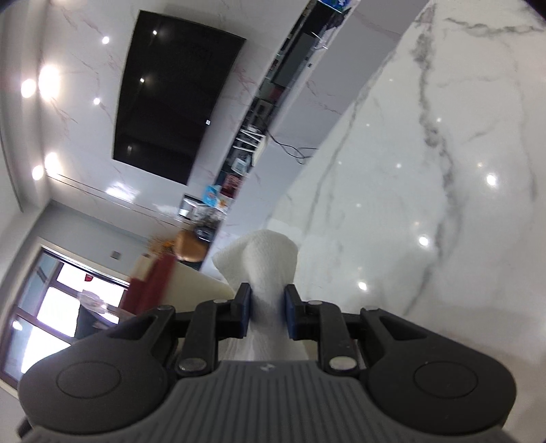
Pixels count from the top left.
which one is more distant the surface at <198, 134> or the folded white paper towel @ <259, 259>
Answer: The surface at <198, 134>
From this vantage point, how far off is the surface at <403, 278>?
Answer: 0.19 m
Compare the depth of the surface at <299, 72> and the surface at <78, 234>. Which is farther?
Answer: The surface at <78, 234>
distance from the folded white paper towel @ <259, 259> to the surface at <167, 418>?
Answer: 0.10 m
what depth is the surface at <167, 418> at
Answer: 0.04 m
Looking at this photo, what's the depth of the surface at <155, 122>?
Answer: 1.56 m
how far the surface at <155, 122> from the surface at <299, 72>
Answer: 1.04 m
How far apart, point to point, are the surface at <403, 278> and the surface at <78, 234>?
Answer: 3.22 m
